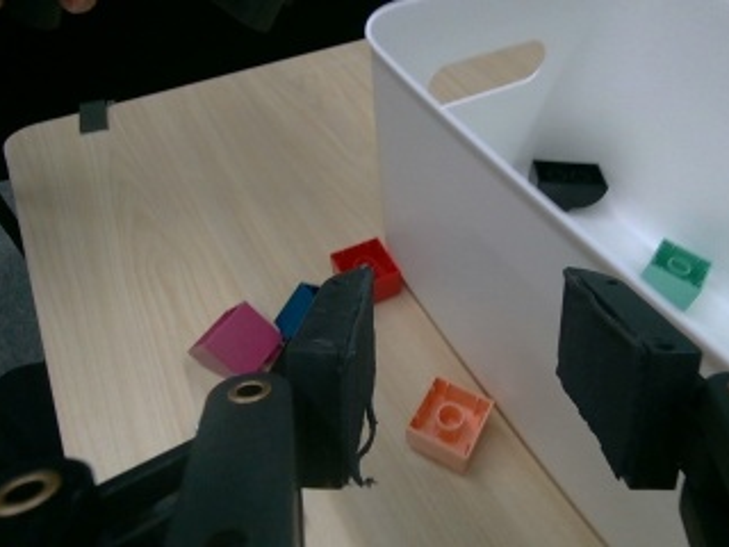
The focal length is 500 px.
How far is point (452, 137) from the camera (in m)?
0.170
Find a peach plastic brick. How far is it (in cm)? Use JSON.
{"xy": [445, 427], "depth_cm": 22.8}
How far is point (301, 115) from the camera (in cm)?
42.7
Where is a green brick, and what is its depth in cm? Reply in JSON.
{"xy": [675, 272], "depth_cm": 28.9}
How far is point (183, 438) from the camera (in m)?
0.243
